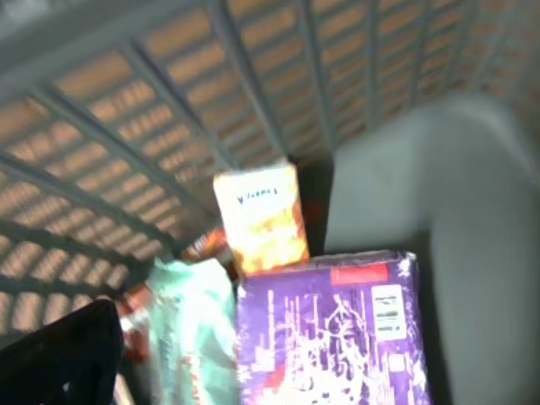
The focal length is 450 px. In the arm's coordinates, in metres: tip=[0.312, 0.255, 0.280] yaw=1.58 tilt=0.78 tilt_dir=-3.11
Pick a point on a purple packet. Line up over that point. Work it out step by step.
Purple packet: at (328, 331)
Where the gripper would land: (335, 319)
Gap right in the image ~ -0.005 m
Gap up in the image ~ -0.008 m
Image right, in the arm's axes = (cos(yaw), sin(yaw)) = (cos(1.58), sin(1.58)) = (-0.009, 1.000)
Image up, in the arm's axes = (-sin(yaw), cos(yaw)) = (-1.000, -0.009)
Move = gap right * image right + gap up * image up = -0.005 * (-0.009, 1.000) + (-0.008) * (-1.000, -0.009) = (0.008, -0.005) m
Target = tip + move = (0.312, 0.255) + (0.008, -0.005) = (0.320, 0.250) m
Distance to move = sqrt(0.008**2 + (-0.005)**2) = 0.009 m
Lined up before moving (within 0.02 m)? 0.009 < 0.02, so yes
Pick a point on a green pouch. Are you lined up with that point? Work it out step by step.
Green pouch: at (194, 331)
Where the gripper would land: (335, 319)
Gap right in the image ~ -0.094 m
Gap up in the image ~ -0.009 m
Image right, in the arm's axes = (cos(yaw), sin(yaw)) = (cos(1.58), sin(1.58)) = (-0.009, 1.000)
Image up, in the arm's axes = (-sin(yaw), cos(yaw)) = (-1.000, -0.009)
Move = gap right * image right + gap up * image up = -0.094 * (-0.009, 1.000) + (-0.009) * (-1.000, -0.009) = (0.010, -0.094) m
Target = tip + move = (0.312, 0.255) + (0.010, -0.094) = (0.322, 0.161) m
Distance to move = sqrt(0.010**2 + (-0.094)**2) = 0.095 m
Lined up (within 0.02 m)? 0.095 >= 0.02, so no
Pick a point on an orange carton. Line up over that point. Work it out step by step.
Orange carton: at (263, 216)
Where the gripper would land: (335, 319)
Gap right in the image ~ -0.052 m
Gap up in the image ~ 0.067 m
Image right, in the arm's axes = (cos(yaw), sin(yaw)) = (cos(1.58), sin(1.58)) = (-0.009, 1.000)
Image up, in the arm's axes = (-sin(yaw), cos(yaw)) = (-1.000, -0.009)
Move = gap right * image right + gap up * image up = -0.052 * (-0.009, 1.000) + 0.067 * (-1.000, -0.009) = (-0.067, -0.053) m
Target = tip + move = (0.312, 0.255) + (-0.067, -0.053) = (0.245, 0.202) m
Distance to move = sqrt((-0.067)**2 + (-0.053)**2) = 0.085 m
Lined up before moving (within 0.02 m)? 0.085 >= 0.02, so no
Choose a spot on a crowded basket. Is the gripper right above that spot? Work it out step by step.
Crowded basket: at (300, 70)
Where the gripper would land: (335, 319)
Gap right in the image ~ -0.020 m
Gap up in the image ~ 0.127 m
Image right, in the arm's axes = (cos(yaw), sin(yaw)) = (cos(1.58), sin(1.58)) = (-0.009, 1.000)
Image up, in the arm's axes = (-sin(yaw), cos(yaw)) = (-1.000, -0.009)
Move = gap right * image right + gap up * image up = -0.020 * (-0.009, 1.000) + 0.127 * (-1.000, -0.009) = (-0.127, -0.021) m
Target = tip + move = (0.312, 0.255) + (-0.127, -0.021) = (0.185, 0.234) m
Distance to move = sqrt((-0.127)**2 + (-0.021)**2) = 0.129 m
Lined up (within 0.02 m)? 0.129 >= 0.02, so no
